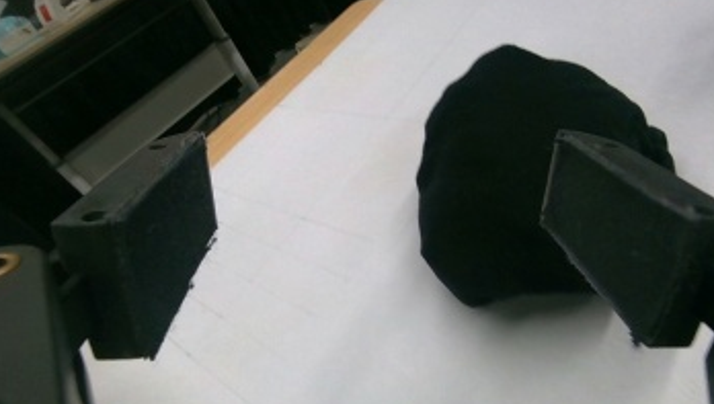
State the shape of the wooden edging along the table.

A long, straight strip

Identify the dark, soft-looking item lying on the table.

It looks like a bunched-up piece of black cloth.

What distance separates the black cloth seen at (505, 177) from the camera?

19.7 centimetres

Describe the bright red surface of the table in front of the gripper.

The table's surface is white, not red.

